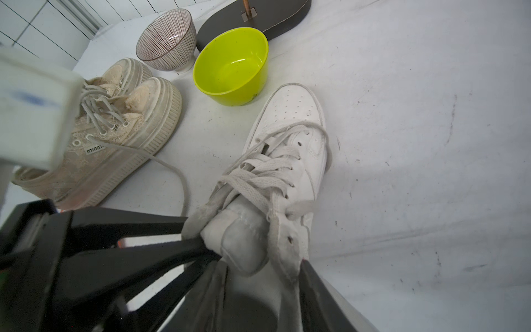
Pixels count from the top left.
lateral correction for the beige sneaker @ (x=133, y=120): Left.
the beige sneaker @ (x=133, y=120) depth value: 27.8 centimeters.
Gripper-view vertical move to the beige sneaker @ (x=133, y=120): Up.
